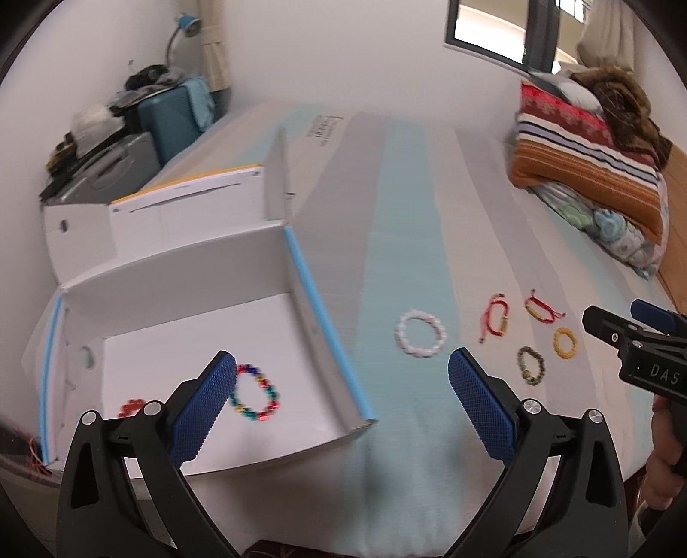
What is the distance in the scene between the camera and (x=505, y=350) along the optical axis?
1.069 ft

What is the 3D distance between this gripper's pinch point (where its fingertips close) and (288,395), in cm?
18.5

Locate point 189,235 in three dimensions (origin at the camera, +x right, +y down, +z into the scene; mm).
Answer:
(-295, -93, 449)

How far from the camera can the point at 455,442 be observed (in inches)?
9.74

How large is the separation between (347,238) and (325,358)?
0.27 meters

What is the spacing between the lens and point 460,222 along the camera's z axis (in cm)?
54.5

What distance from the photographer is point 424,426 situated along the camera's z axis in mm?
262

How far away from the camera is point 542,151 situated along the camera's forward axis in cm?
59.4

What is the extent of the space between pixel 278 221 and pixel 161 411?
0.26 metres

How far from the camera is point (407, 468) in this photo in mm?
230

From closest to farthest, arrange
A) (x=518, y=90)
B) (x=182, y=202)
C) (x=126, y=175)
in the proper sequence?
(x=182, y=202) → (x=126, y=175) → (x=518, y=90)

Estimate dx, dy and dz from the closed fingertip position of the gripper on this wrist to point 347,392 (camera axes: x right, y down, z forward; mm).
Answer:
(5, 51, 65)

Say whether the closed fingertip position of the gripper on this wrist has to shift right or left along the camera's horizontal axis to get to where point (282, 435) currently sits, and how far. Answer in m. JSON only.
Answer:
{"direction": "left", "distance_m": 0.063}

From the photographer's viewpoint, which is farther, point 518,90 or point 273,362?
point 518,90

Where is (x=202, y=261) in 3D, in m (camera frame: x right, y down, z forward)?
(-0.164, -0.025, 0.280)

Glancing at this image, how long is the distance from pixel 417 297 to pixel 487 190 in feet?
1.75

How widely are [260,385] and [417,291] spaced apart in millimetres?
261

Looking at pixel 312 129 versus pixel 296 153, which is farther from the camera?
pixel 312 129

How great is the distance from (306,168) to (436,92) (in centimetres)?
74.6

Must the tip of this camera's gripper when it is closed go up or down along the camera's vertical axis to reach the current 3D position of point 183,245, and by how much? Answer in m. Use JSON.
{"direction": "up", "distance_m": 0.077}

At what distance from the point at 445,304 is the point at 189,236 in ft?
1.56

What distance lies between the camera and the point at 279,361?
0.30 meters

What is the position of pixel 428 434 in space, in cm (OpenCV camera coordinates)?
(10.0, 17.4, 25.6)

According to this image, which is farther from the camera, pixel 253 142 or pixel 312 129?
pixel 312 129

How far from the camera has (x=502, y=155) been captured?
2.795 feet

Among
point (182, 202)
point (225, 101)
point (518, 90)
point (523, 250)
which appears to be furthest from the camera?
point (225, 101)

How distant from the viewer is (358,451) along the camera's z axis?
24.3cm
